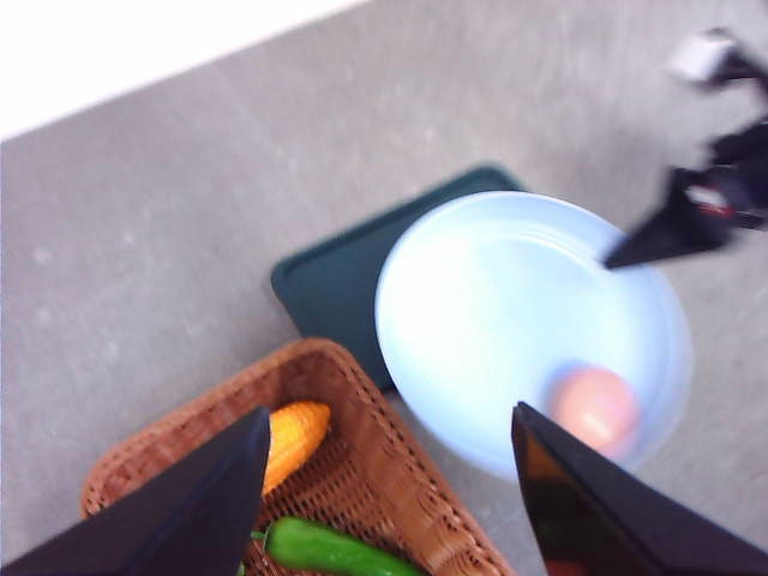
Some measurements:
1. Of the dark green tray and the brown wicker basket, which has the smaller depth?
The brown wicker basket
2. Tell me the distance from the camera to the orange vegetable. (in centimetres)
38.6cm
